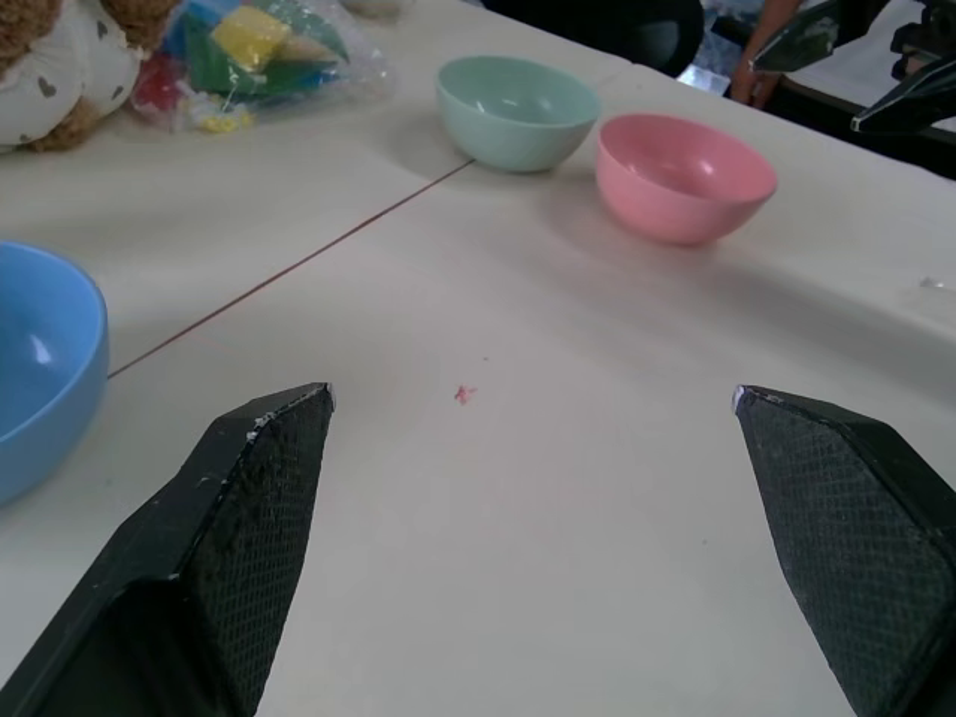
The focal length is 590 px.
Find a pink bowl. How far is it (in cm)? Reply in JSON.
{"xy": [684, 174], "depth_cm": 44.8}
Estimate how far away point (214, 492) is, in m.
0.064
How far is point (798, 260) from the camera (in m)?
0.439
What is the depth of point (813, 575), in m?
0.078
